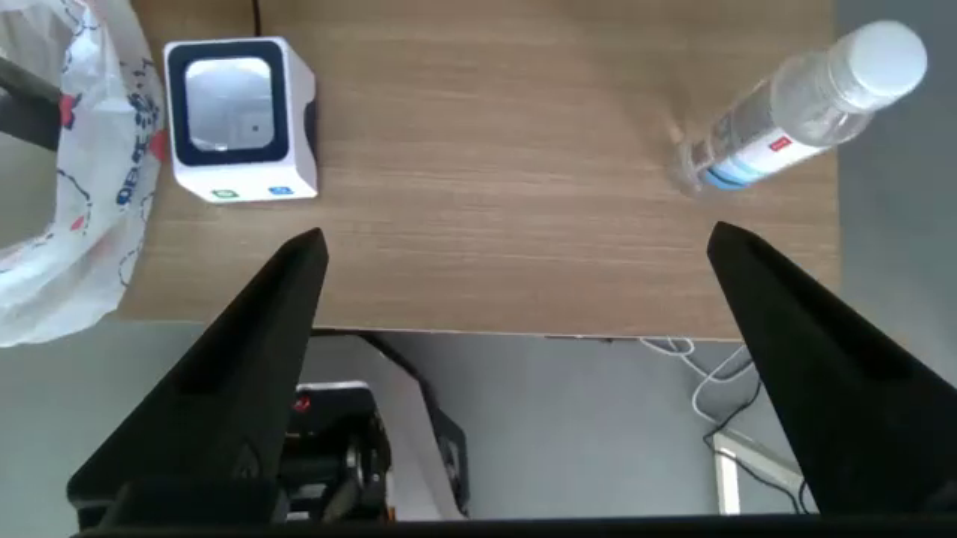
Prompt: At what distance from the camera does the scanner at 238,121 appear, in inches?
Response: 14.2 in

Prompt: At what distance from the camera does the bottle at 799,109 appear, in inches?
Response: 10.4 in

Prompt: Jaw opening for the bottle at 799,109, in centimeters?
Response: 5.4 cm

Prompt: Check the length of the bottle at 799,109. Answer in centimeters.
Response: 16.7 cm

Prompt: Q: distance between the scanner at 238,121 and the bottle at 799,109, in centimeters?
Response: 36.5 cm

